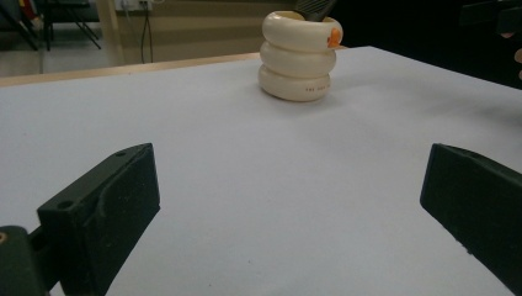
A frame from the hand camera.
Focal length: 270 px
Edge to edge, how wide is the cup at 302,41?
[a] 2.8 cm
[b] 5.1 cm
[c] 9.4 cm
c
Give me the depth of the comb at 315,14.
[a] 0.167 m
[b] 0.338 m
b
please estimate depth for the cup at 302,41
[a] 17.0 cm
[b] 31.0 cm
b
